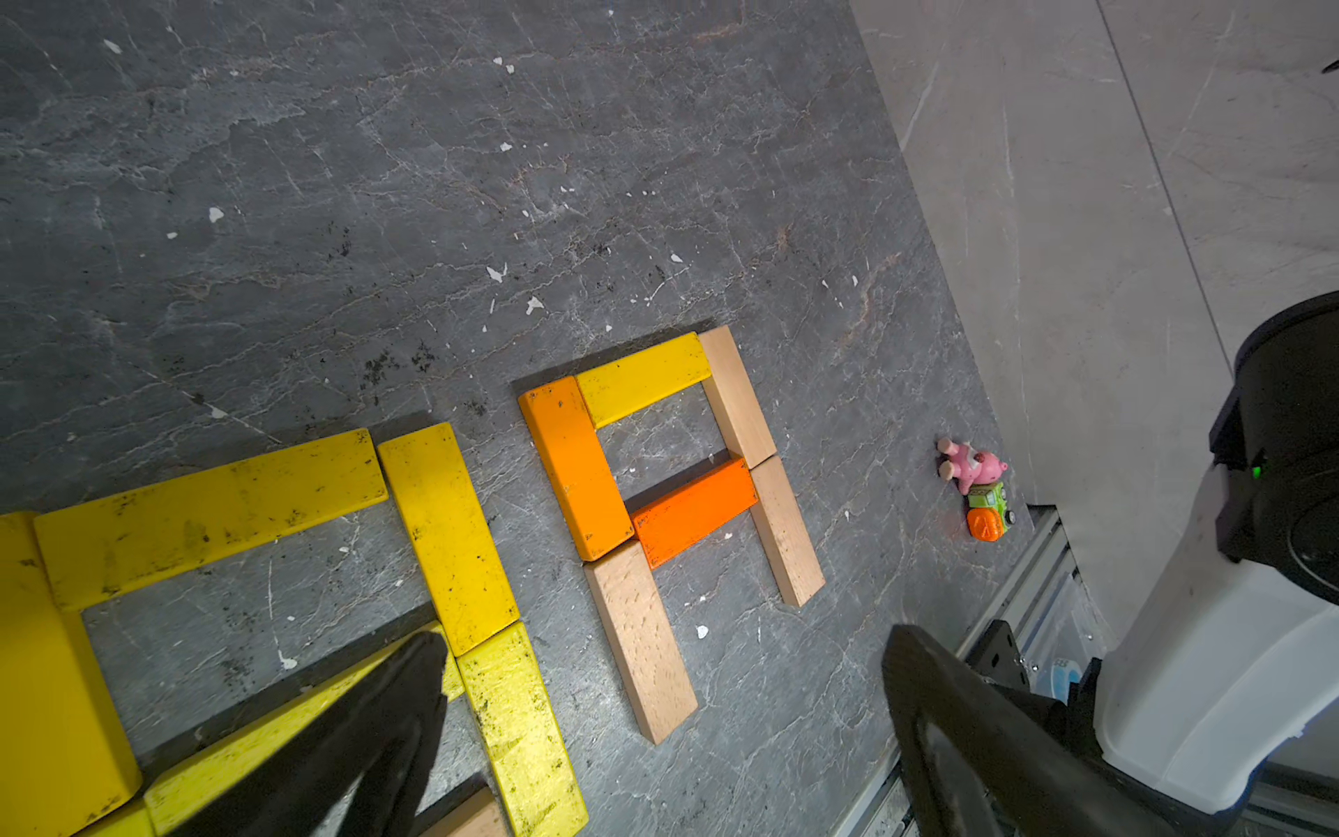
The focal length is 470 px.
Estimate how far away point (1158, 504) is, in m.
0.505
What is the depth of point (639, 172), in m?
0.323
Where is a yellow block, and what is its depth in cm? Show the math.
Position in the image: (132, 538)
Edge pixels: (200, 472), (224, 557)
Size in pixels = sqrt((224 - 200)**2 + (557 - 472)**2) = 88 px
Physical size ~ 2.9 cm
Distance = focal length * physical size / size in pixels = 470 * 2.9 / 88 = 15.5 cm
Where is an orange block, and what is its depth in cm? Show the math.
Position in the image: (699, 507)
Edge pixels: (682, 486), (709, 534)
Size in pixels = sqrt((709 - 682)**2 + (534 - 486)**2) = 55 px
Physical size ~ 3.1 cm
Distance = focal length * physical size / size in pixels = 470 * 3.1 / 55 = 26.5 cm
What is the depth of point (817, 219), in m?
0.430
